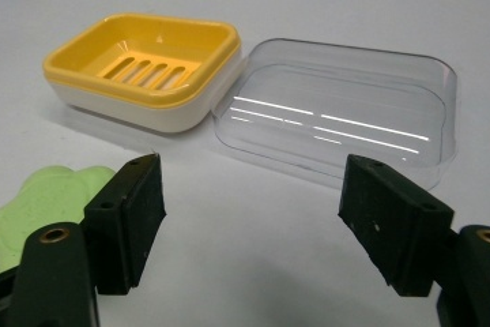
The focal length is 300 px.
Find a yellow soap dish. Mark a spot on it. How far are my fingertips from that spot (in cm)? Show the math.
Where the fingertips would meet: at (250, 180), depth ≈ 11.2 cm
Yellow soap dish: at (147, 68), depth ≈ 23.5 cm
Ahead = object depth - fingertip depth = 23.5 - 11.2 = 12.3 cm
Right of the fingertips ≈ -7.2 cm
Down from the fingertips ≈ -8.2 cm
Total distance = √(ahead² + right² + down²) = √(12.3² + (-7.2)² + (-8.2)²) = 16.4 cm
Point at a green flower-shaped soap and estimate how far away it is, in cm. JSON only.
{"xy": [57, 191], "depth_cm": 13.0}
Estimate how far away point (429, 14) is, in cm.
25.5
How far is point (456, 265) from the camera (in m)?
0.062
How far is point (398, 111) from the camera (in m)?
0.182
